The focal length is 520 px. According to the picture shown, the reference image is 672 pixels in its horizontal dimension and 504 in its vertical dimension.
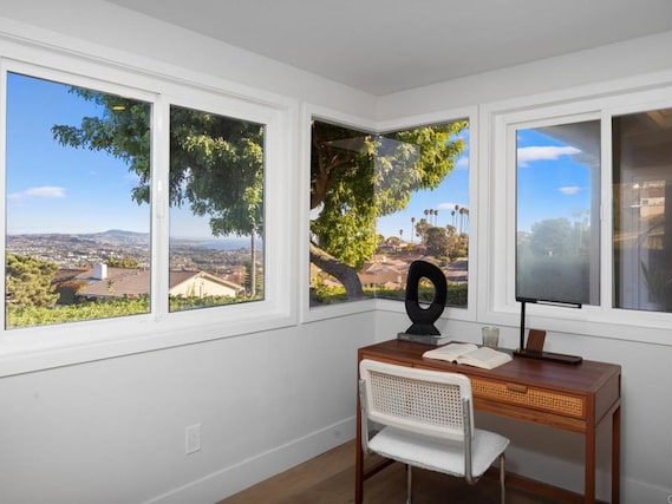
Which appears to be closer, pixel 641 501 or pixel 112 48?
pixel 112 48

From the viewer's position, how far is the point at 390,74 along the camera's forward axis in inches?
132

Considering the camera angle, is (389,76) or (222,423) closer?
(222,423)

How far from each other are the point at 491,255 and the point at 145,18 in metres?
2.35

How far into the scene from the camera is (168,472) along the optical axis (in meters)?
2.60

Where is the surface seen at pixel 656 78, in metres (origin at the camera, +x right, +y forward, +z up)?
(1.62, 2.68, 0.88)

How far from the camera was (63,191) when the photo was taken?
7.64 ft

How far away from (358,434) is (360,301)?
1.21m

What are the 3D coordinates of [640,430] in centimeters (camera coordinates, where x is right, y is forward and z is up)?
(160, 277, -94)

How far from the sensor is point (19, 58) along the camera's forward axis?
2093 mm

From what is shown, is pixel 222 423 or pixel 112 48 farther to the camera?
pixel 222 423

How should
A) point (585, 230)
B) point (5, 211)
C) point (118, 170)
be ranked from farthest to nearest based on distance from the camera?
point (585, 230)
point (118, 170)
point (5, 211)

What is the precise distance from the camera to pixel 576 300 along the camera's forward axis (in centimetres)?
305

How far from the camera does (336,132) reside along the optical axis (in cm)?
363

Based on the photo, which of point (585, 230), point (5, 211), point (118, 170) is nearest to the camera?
point (5, 211)

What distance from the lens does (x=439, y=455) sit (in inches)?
89.5

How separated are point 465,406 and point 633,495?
55.4 inches

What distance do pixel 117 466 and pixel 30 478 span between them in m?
0.38

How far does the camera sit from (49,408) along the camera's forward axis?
216 cm

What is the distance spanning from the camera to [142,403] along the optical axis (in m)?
2.49

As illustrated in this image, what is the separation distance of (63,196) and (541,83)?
263 centimetres

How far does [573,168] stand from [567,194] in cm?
15

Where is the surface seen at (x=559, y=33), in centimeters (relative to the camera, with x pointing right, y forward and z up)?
(113, 266, 110)
